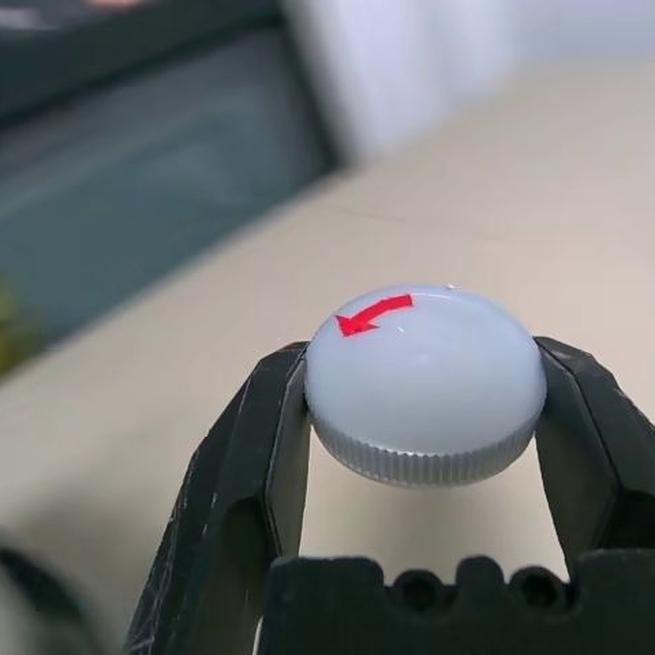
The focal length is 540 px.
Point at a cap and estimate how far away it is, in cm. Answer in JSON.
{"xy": [425, 385], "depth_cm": 10.5}
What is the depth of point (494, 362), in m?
0.11
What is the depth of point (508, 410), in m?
0.10
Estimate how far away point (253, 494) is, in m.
0.08
